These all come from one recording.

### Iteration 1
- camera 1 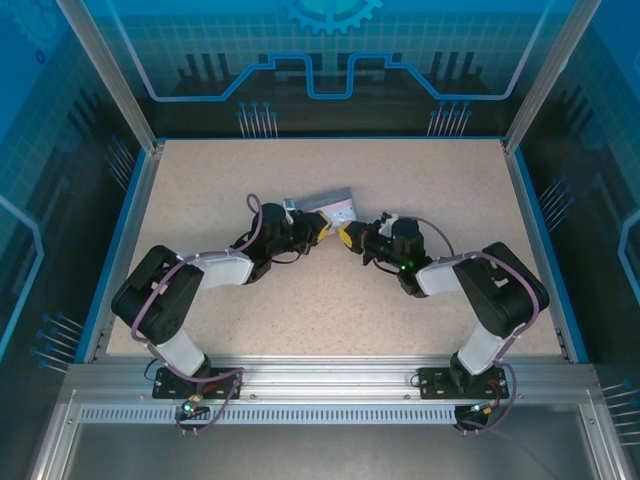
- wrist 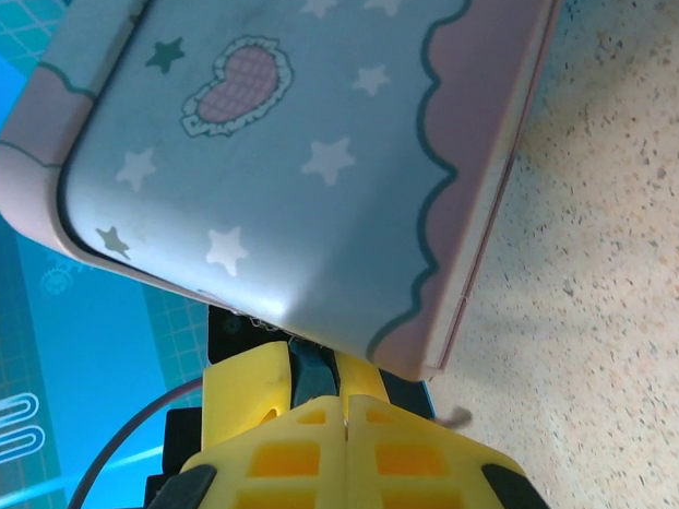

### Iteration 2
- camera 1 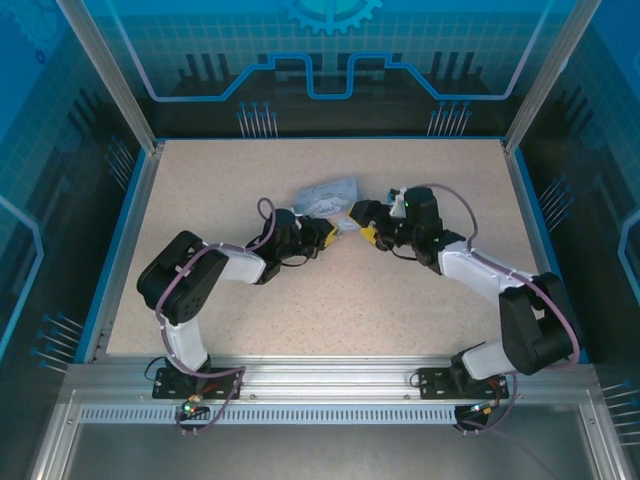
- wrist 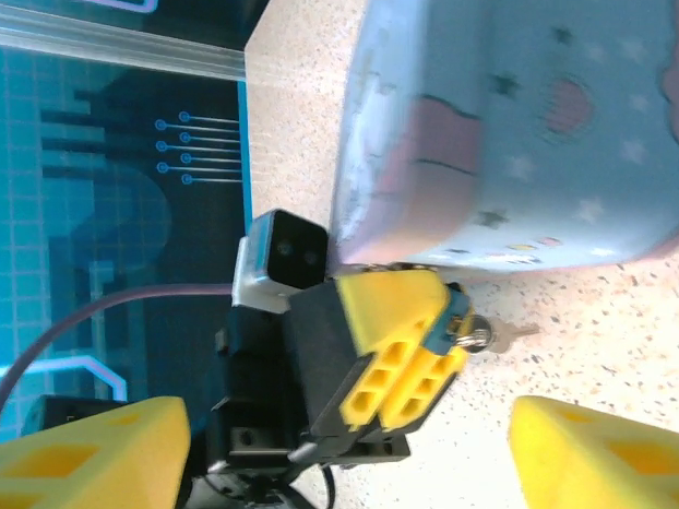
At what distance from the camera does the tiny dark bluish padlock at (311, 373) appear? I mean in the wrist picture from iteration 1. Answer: 11.3 cm
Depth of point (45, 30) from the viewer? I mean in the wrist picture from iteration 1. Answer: 49.8 cm
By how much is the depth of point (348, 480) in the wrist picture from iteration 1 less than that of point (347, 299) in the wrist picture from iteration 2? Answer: 10.1 cm
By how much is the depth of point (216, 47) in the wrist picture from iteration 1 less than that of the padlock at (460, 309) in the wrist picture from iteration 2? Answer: 9.4 cm
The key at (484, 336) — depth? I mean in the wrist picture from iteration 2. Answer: 16.0 cm
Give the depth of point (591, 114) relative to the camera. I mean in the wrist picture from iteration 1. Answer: 16.4 cm
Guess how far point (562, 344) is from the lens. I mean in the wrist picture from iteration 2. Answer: 21.7 cm
